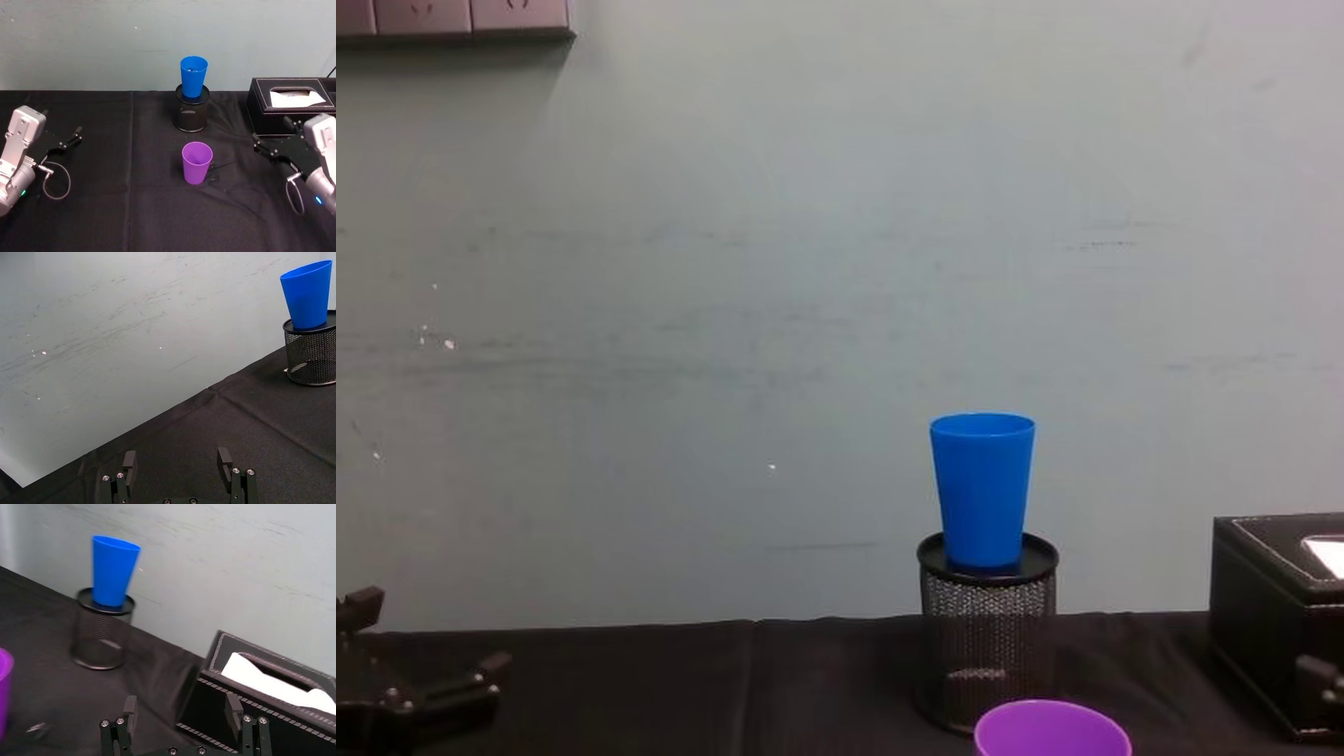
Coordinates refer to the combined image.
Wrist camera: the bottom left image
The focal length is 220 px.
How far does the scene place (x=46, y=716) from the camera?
0.776 ft

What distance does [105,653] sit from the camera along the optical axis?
0.309 m

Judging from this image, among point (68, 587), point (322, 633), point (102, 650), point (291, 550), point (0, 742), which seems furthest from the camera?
point (68, 587)

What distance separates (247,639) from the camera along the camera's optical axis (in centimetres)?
70.1

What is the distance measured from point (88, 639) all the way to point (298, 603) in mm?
579

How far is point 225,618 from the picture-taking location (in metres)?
0.700

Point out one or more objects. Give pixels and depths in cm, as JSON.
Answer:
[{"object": "tissue box", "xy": [211, 702], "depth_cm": 23.5}, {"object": "blue cup", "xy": [112, 571], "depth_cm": 27.0}]

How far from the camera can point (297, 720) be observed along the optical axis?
21.0 cm

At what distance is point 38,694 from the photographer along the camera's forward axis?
0.257m

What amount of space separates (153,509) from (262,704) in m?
0.635

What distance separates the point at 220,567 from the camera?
2.132 feet

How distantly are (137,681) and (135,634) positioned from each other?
0.136 meters

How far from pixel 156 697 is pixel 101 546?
209 mm

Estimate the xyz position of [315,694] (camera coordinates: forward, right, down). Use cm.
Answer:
(24.6, 16.6, 7.3)

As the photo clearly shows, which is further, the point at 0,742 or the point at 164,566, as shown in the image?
the point at 164,566

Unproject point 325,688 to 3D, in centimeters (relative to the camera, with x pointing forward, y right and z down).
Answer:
(26.5, 19.1, 7.1)

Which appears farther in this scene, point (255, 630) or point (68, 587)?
point (68, 587)

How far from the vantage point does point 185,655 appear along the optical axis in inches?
16.56
